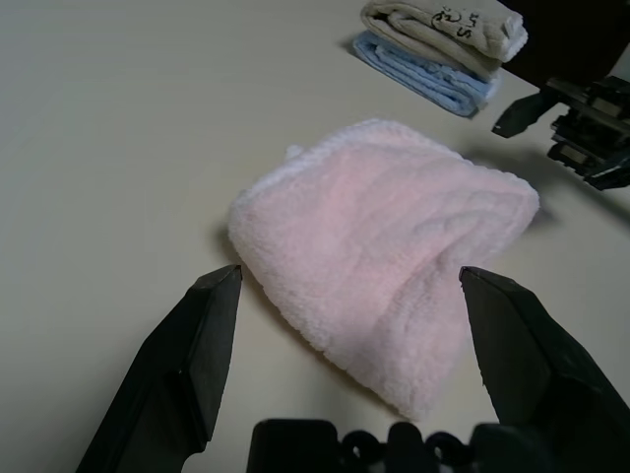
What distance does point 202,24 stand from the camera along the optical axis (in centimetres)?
38.2

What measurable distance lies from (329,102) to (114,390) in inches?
11.59

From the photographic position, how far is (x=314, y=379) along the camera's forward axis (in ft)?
0.562

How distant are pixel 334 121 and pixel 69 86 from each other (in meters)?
0.195

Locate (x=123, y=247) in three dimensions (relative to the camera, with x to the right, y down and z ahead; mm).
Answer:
(-91, 3, 183)

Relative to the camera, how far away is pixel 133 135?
0.238m

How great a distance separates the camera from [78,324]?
0.503ft

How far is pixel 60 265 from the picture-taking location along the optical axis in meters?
0.167

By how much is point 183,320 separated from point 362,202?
5.71 inches

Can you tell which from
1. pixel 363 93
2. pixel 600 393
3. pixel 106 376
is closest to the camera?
pixel 600 393

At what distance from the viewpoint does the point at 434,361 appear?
0.591ft

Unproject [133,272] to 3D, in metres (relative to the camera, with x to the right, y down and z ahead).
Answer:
(-0.083, 0.014, 0.176)

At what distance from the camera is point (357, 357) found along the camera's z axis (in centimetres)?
17.6

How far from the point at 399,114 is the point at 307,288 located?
0.896 ft

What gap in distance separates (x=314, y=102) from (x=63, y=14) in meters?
0.212

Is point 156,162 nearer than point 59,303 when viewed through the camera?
No

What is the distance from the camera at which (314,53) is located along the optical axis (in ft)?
1.400

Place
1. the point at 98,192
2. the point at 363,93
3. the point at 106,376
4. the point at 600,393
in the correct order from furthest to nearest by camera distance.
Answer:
the point at 363,93 → the point at 98,192 → the point at 106,376 → the point at 600,393

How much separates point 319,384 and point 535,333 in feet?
0.350

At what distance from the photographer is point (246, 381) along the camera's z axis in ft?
0.526

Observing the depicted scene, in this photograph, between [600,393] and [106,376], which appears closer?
[600,393]

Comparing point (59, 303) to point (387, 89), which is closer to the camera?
point (59, 303)

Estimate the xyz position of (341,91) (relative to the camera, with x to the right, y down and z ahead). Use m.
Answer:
(0.025, -0.149, 0.385)
